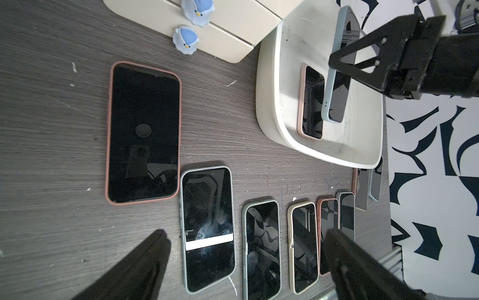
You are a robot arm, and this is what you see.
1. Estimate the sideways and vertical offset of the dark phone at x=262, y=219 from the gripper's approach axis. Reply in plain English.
It's 32 mm right and 145 mm down.
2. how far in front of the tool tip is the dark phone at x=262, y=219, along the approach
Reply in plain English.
About 137 mm.
